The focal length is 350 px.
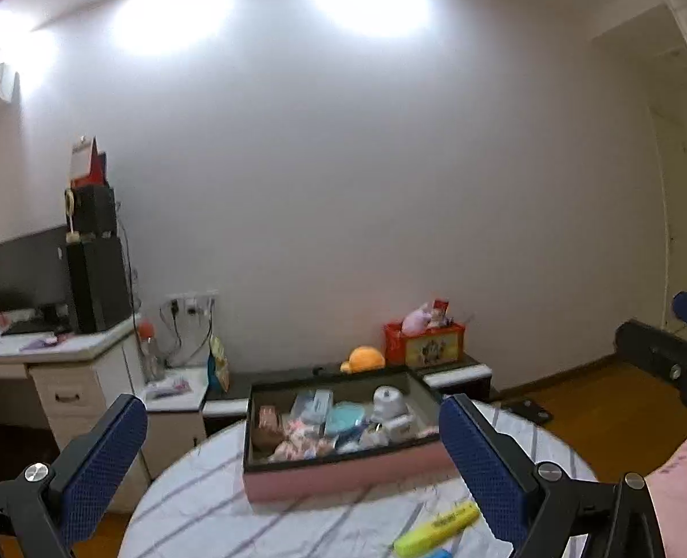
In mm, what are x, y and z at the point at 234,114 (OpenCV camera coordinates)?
(-461, -741, 1401)

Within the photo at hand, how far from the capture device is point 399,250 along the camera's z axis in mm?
1608

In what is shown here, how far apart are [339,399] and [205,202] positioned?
45.55 inches

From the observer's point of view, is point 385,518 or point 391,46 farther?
point 391,46

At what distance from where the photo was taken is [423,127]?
5.177 feet

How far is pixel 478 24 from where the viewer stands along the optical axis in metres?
1.585

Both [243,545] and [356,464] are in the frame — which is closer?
[243,545]

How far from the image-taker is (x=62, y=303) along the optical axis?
3.803ft

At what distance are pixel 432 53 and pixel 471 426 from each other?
196.4 centimetres

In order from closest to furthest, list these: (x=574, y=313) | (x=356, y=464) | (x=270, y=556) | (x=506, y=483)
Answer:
(x=506, y=483), (x=270, y=556), (x=356, y=464), (x=574, y=313)

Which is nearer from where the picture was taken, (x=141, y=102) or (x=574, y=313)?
(x=141, y=102)

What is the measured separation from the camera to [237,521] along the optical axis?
30.3 centimetres

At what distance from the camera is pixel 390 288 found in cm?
161.8

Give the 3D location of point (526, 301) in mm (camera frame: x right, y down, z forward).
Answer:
(1033, 115, 1790)

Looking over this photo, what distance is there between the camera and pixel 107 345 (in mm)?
1021

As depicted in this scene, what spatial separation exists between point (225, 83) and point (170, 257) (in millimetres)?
847

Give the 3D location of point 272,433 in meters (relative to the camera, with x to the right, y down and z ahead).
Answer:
(-0.093, 0.213, 0.446)

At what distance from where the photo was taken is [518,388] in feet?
6.012

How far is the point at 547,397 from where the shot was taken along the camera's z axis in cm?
175.3

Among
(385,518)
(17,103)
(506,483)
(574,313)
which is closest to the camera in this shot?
(506,483)

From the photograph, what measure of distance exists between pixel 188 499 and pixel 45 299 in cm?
139.6

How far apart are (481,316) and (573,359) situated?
900mm

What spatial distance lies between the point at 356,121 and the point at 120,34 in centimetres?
132.8
